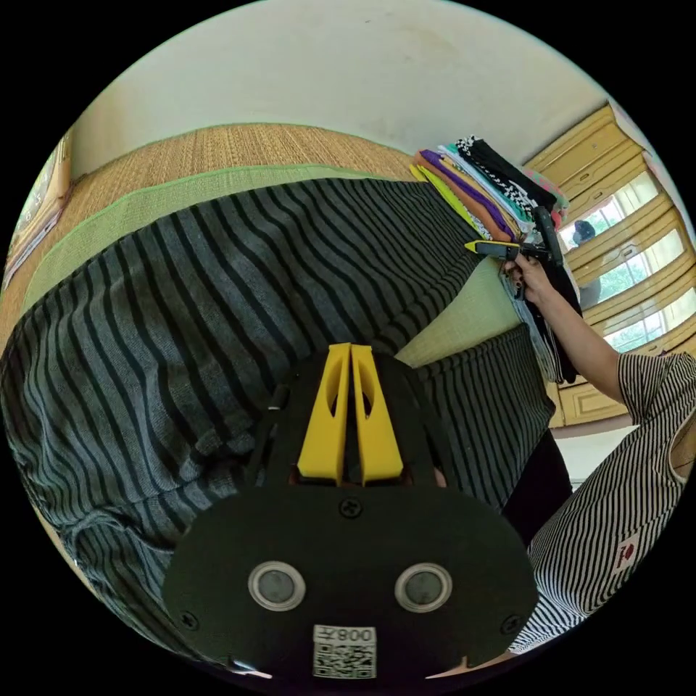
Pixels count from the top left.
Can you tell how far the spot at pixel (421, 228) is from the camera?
~42.6 centimeters
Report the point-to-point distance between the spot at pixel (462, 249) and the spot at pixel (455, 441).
~50.9 centimeters
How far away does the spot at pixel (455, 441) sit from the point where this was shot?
~28.9 centimeters
